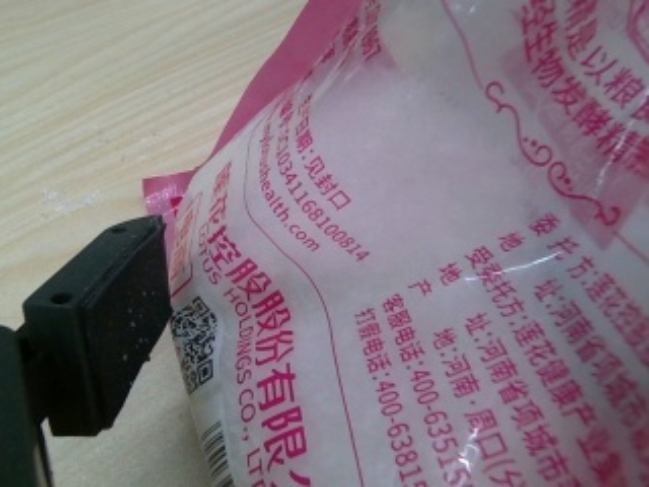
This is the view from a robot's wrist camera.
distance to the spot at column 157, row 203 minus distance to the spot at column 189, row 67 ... -6 centimetres
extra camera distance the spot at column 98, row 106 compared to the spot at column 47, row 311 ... 12 centimetres
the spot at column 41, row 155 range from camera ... 17 centimetres
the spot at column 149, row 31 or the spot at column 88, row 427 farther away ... the spot at column 149, row 31
